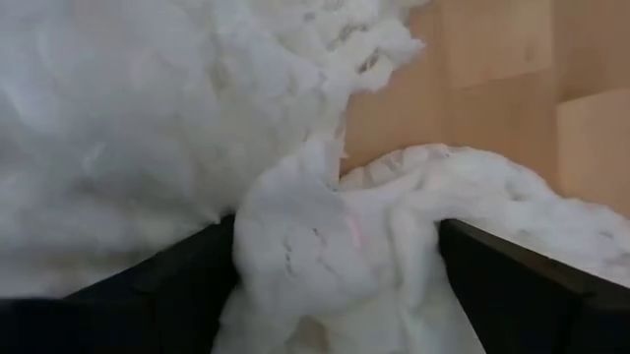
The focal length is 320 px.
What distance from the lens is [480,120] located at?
0.111 meters

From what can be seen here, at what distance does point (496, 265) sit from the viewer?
0.252 feet

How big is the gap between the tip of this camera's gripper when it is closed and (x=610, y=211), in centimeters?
9.6

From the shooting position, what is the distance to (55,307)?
0.118ft

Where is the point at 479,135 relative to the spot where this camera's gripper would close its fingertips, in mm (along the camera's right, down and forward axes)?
(48, -34, 4)

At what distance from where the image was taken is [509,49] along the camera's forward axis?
0.351 feet

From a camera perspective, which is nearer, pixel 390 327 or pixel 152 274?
pixel 152 274

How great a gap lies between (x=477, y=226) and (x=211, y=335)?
8.3 cm

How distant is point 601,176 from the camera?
0.415 feet

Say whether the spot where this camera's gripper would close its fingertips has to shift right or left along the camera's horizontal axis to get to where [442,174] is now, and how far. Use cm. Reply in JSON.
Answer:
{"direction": "right", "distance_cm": 2.9}

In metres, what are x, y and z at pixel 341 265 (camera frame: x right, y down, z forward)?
(0.007, 0.023, 0.086)

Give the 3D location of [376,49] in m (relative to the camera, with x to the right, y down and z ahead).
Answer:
(0.019, -0.040, 0.098)

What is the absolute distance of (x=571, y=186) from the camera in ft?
0.411

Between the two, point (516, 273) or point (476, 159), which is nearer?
point (516, 273)

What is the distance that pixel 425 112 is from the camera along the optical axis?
0.107 m

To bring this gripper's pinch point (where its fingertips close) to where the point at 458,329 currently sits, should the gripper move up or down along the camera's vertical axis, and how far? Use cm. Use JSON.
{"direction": "down", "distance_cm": 2.7}

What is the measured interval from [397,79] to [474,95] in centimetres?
2.9

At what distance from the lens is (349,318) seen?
3.50 inches

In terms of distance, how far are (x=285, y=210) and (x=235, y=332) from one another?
36 millimetres

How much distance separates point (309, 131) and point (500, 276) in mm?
63

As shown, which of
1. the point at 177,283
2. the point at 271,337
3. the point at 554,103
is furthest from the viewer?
the point at 554,103

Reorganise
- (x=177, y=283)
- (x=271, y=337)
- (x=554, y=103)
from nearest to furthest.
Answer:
(x=177, y=283) < (x=271, y=337) < (x=554, y=103)

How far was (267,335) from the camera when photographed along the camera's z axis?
85 mm

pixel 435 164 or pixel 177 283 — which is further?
pixel 435 164

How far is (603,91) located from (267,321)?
0.468 feet

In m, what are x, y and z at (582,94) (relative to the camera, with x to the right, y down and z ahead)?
(0.098, -0.031, 0.116)
